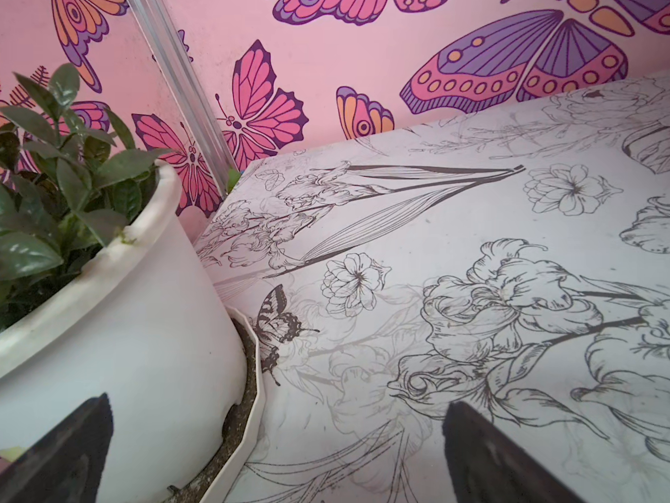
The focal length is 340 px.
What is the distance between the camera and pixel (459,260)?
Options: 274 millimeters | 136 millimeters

274 millimeters

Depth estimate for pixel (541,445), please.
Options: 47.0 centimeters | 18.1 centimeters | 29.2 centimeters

18.1 centimeters

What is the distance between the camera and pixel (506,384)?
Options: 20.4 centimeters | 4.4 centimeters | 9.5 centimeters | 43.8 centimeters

20.4 centimeters

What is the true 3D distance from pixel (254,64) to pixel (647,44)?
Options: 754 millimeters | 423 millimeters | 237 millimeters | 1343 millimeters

423 millimeters

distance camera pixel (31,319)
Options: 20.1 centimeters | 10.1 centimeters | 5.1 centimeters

10.1 centimeters

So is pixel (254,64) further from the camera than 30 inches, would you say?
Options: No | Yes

No

